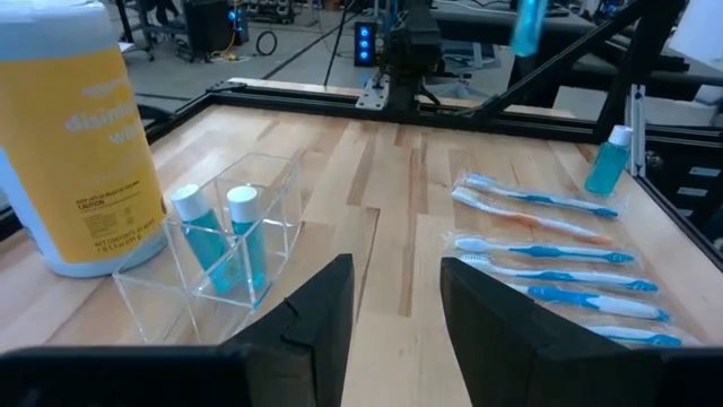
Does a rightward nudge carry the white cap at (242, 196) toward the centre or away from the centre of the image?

toward the centre

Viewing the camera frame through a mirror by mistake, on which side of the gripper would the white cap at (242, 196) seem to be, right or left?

right

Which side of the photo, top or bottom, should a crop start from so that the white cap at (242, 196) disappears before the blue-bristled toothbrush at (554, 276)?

top

